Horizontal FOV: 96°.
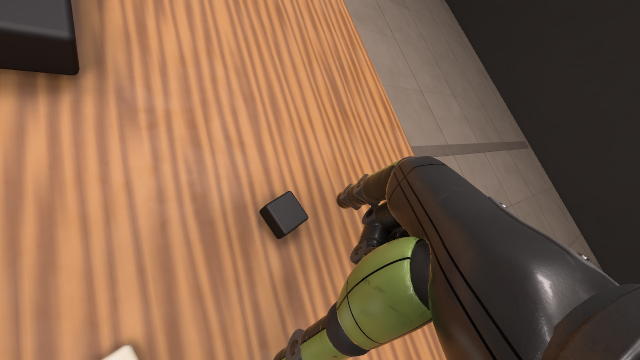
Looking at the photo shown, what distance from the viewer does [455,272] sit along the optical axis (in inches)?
3.02

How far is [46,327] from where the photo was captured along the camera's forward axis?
17.5 centimetres

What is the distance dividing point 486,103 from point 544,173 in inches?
44.87

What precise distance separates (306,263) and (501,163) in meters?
3.21

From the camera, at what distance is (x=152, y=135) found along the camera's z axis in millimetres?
257

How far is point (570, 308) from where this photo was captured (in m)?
0.06

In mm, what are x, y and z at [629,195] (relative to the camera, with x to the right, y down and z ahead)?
(3254, 163, 3017)

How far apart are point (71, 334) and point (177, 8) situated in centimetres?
33.2

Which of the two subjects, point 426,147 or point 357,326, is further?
point 426,147

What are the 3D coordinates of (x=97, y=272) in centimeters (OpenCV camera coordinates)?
(-15.4, 6.4, 19.8)

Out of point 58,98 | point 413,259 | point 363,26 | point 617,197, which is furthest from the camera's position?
point 617,197

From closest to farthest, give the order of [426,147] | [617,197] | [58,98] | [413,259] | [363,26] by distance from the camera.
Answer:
[413,259], [58,98], [426,147], [363,26], [617,197]

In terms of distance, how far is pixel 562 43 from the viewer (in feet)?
10.87

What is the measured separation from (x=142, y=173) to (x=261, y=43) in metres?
0.24

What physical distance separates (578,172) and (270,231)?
4293 millimetres

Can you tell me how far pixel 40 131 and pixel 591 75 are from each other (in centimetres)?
447.6

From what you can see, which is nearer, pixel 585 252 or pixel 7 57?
pixel 7 57

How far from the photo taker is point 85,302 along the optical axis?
18.9 cm

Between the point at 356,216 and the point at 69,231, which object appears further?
the point at 356,216

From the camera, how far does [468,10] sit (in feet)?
13.33

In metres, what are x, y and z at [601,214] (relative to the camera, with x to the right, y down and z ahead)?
(3.138, 0.385, 3.199)

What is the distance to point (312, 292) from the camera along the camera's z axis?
0.28 m

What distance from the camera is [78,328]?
18.2cm
